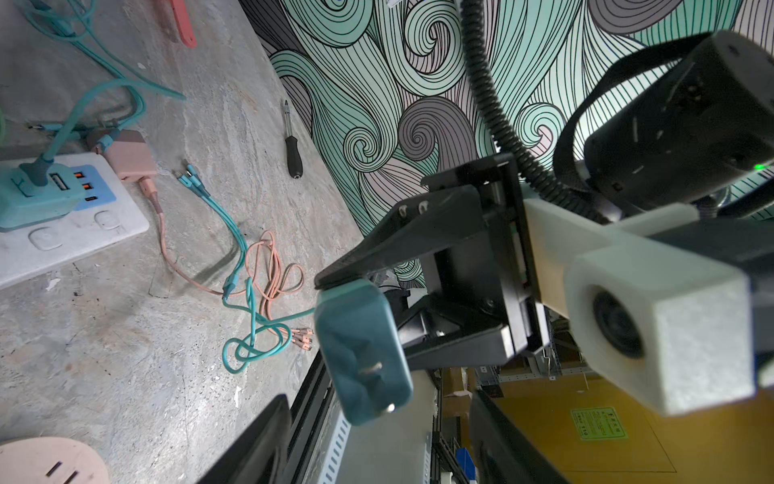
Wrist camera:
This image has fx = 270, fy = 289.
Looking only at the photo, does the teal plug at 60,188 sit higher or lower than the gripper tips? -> Higher.
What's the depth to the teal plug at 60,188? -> ~7.6 inches.
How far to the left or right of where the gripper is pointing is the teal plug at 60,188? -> 8.9 inches left.
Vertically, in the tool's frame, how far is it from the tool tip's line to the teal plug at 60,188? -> 1.5 inches up.
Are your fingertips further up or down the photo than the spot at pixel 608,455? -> Up.
